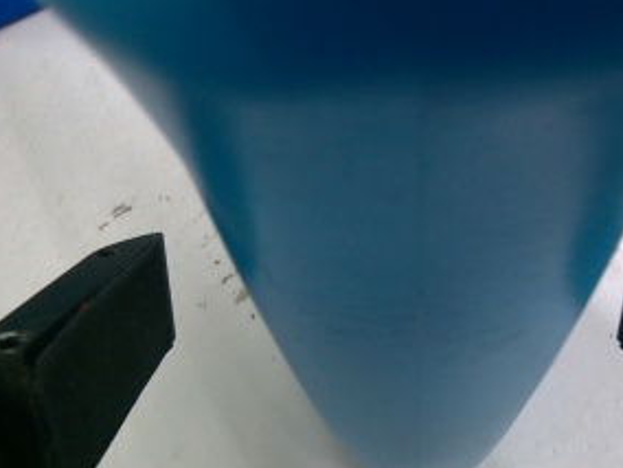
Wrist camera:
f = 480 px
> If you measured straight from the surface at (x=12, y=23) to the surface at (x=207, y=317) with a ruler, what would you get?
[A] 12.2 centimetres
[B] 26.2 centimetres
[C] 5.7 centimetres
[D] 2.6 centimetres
B
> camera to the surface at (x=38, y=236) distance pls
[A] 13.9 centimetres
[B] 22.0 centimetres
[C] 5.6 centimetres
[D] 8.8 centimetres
B
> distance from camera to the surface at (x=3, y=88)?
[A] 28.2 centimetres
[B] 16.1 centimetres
A
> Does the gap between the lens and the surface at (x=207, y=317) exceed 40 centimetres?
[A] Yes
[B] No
B
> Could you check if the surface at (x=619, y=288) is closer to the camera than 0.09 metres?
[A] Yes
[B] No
B
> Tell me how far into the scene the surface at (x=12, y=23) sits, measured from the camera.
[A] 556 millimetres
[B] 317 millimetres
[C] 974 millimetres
B
